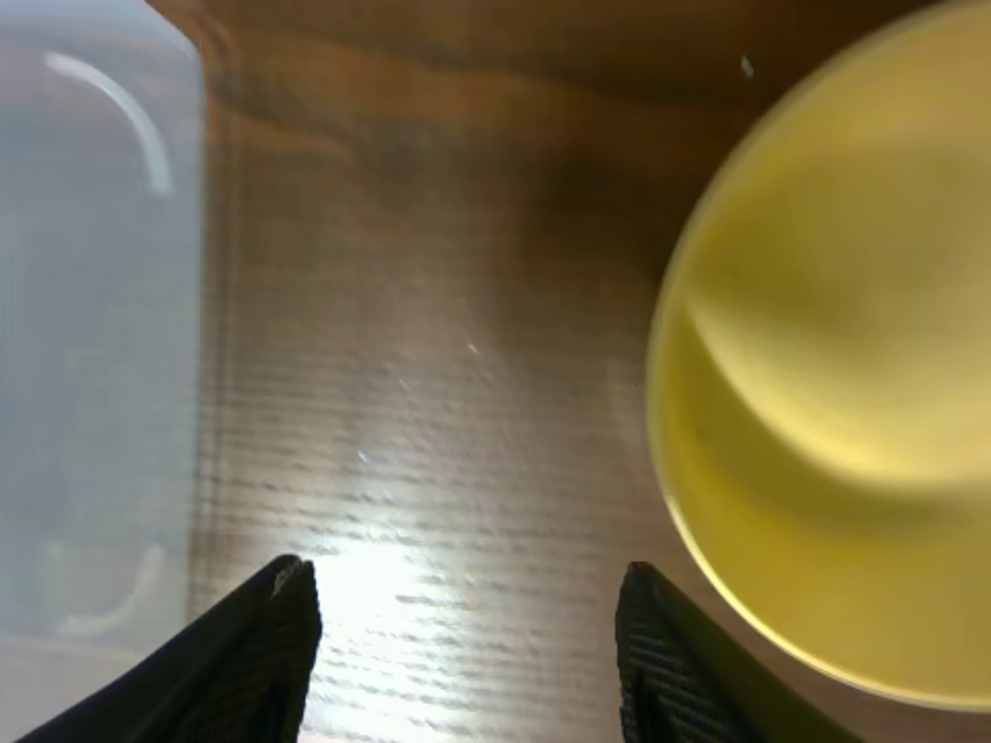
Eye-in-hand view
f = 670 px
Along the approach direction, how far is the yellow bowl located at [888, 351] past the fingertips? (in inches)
2.7

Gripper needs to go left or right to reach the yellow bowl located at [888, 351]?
right

